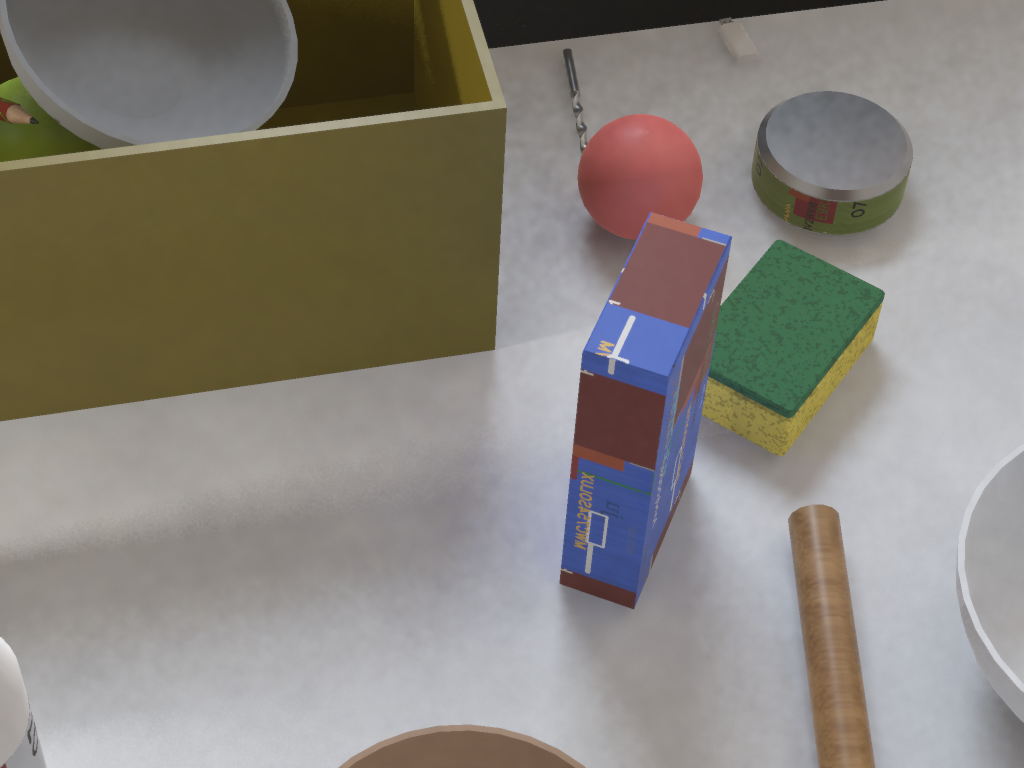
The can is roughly 8.3 cm across.
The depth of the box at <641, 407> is 87.1 cm.
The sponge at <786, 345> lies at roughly 104.2 cm from the camera.
